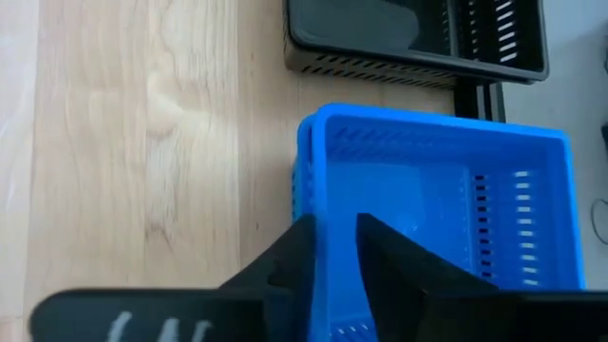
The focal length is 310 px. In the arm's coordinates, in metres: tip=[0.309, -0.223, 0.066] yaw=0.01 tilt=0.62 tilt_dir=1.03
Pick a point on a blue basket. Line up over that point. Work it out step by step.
Blue basket: pixel (461, 180)
Where the gripper would land: (281, 224)
Gap right in the picture ≈ 0.118 m
Gap up in the picture ≈ 0.030 m
Picture right, in the arm's axes = (cos(yaw), sin(yaw)) = (cos(0.01), sin(0.01)) = (1.000, 0.010)
Picture up, in the arm's axes = (-sin(yaw), cos(yaw)) = (-0.010, 1.000)
Move = gap right * picture right + gap up * picture up = 0.118 * (1.000, 0.010) + 0.030 * (-0.010, 1.000) = (0.118, 0.031) m
New position = tip + move = (0.309, -0.223) + (0.118, 0.031) = (0.427, -0.192) m
Length of the move = sqrt(0.118^2 + 0.031^2) = 0.122 m
Lined up already (within 0.02 m)? 0.122 >= 0.02, so no
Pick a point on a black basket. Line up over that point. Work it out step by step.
Black basket: pixel (427, 43)
Where the gripper would land: (281, 224)
Gap right in the picture ≈ 0.097 m
Gap up in the picture ≈ 0.124 m
Picture right, in the arm's axes = (cos(yaw), sin(yaw)) = (cos(0.01), sin(0.01)) = (1.000, 0.010)
Picture up, in the arm's axes = (-sin(yaw), cos(yaw)) = (-0.010, 1.000)
Move = gap right * picture right + gap up * picture up = 0.097 * (1.000, 0.010) + 0.124 * (-0.010, 1.000) = (0.096, 0.125) m
New position = tip + move = (0.309, -0.223) + (0.096, 0.125) = (0.405, -0.098) m
Length of the move = sqrt(0.096^2 + 0.125^2) = 0.158 m
Lined up already (within 0.02 m)? 0.158 >= 0.02, so no
